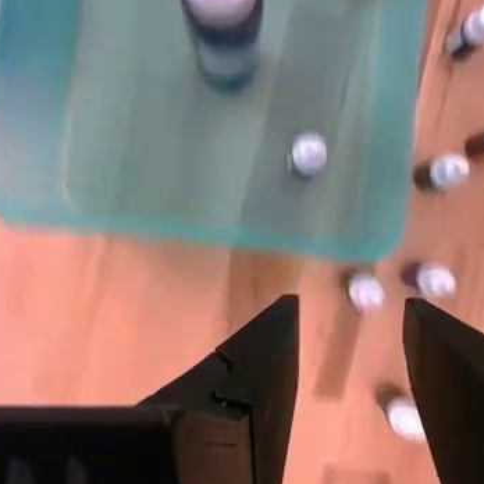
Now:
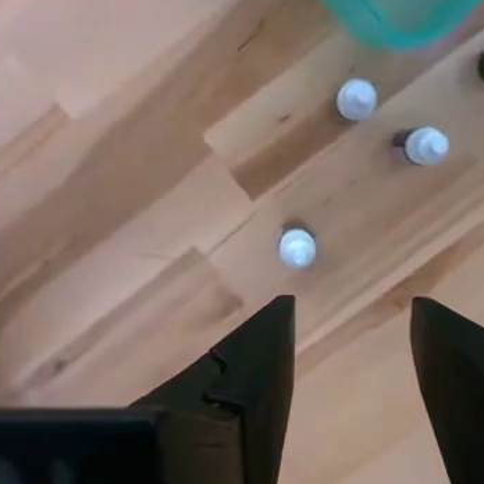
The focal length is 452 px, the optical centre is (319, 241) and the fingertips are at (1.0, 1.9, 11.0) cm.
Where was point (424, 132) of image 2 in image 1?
[426, 271]
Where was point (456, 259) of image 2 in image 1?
out of view
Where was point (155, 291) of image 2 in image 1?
out of view
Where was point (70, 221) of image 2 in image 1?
out of view
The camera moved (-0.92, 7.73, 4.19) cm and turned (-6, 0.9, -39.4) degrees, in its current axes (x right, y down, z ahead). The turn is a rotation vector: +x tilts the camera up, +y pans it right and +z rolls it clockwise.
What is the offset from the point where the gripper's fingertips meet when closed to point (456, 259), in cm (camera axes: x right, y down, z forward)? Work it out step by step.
Match in image 1: out of view, so can't triangulate
Depth ≈ 26.1 cm
Right of the camera = (x − centre x) × depth ÷ focal length = (456 − 319) × 26.1 ÷ 452 = 7.9 cm
Down from the camera = (y − centre y) × depth ÷ focal length = (259 − 241) × 26.1 ÷ 452 = 1.0 cm
From the fingertips = (right, down, depth) − fingertips = (7.9, 1.0, 26.1) − (1.0, 1.9, 11.0) = (6.9, -0.9, 15.1) cm
Between the fingers? no
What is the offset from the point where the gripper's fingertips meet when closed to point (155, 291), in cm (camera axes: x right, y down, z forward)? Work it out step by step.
Match in image 1: out of view, so can't triangulate
Depth ≈ 24.8 cm
Right of the camera = (x − centre x) × depth ÷ focal length = (155 − 319) × 24.8 ÷ 452 = -9.0 cm
Down from the camera = (y − centre y) × depth ÷ focal length = (291 − 241) × 24.8 ÷ 452 = 2.7 cm
From the fingertips = (right, down, depth) − fingertips = (-9.0, 2.7, 24.8) − (1.0, 1.9, 11.0) = (-10.0, 0.8, 13.8) cm
Between the fingers? no
